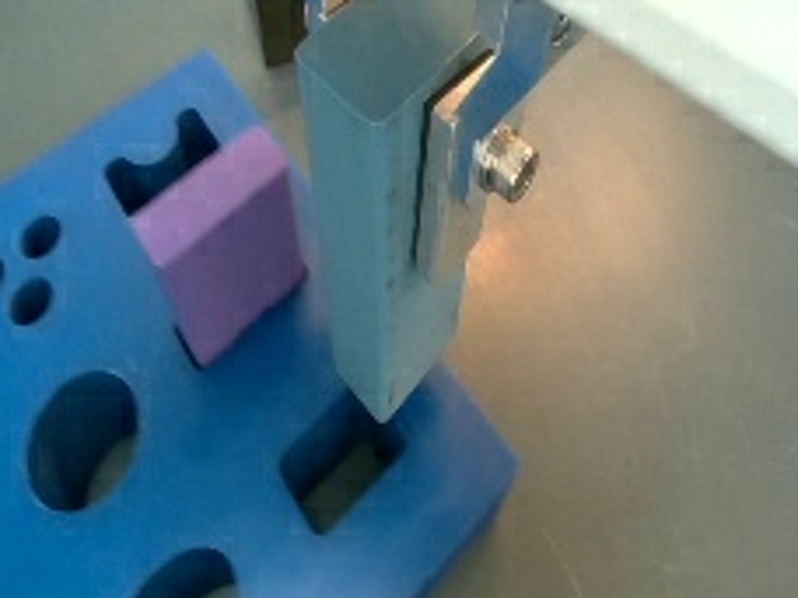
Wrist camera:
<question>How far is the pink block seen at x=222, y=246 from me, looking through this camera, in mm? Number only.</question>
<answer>191</answer>
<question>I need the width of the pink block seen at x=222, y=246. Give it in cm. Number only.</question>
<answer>5.0</answer>
